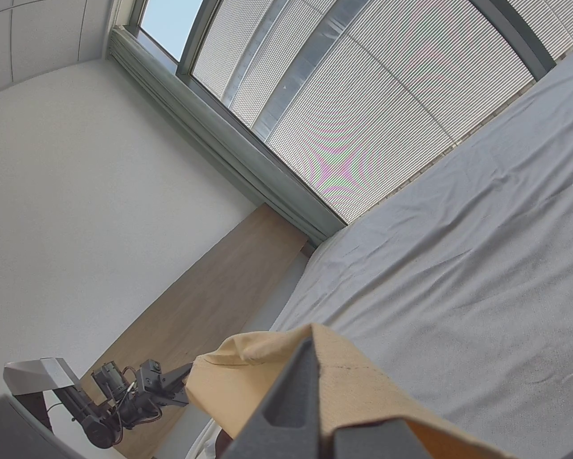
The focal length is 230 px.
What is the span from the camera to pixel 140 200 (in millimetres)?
1224

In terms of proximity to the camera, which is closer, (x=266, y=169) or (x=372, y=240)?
(x=372, y=240)

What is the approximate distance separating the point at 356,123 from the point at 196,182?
106.7 centimetres

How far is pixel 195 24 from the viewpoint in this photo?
1.180m

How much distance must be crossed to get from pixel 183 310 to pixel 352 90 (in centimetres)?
135.6

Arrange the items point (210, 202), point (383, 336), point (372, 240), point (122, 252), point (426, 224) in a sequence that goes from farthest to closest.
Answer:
point (210, 202)
point (122, 252)
point (372, 240)
point (426, 224)
point (383, 336)

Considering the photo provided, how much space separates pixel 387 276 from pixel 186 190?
1.282 meters

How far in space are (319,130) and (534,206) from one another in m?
1.158

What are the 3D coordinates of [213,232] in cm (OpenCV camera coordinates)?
(-43.6, 2.2, 137.4)

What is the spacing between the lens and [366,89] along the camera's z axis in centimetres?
100.6

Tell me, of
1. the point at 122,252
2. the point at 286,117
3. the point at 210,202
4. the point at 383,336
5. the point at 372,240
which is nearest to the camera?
the point at 383,336

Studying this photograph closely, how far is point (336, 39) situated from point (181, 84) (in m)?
1.062

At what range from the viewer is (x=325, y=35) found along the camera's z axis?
37.14 inches

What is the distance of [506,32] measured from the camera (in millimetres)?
485

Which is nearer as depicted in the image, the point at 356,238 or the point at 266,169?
the point at 356,238

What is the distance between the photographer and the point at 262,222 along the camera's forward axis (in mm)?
1493

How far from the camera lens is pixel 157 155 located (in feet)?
4.662

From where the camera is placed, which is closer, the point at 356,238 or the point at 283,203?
the point at 356,238

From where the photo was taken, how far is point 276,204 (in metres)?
1.501

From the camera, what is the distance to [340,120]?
1.167m

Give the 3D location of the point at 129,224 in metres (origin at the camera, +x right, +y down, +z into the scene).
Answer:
(-0.834, -0.017, 1.127)

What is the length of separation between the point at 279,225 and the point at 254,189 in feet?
0.949

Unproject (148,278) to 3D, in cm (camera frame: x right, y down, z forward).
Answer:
(-67.4, 24.1, 105.2)
